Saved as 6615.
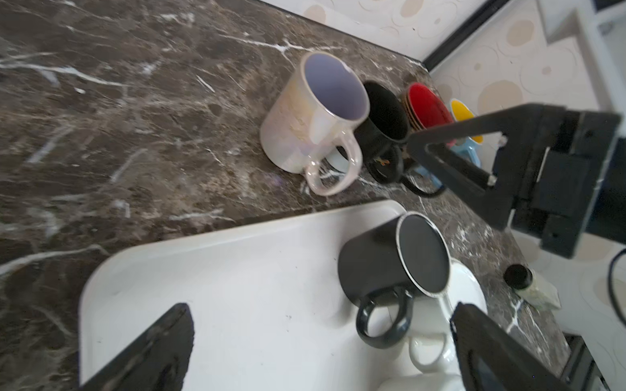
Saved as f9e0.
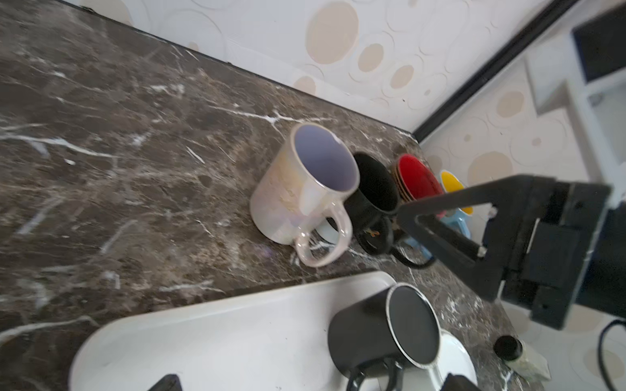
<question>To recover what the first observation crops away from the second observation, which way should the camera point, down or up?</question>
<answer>up</answer>
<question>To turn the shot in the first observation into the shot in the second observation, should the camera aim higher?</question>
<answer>yes</answer>
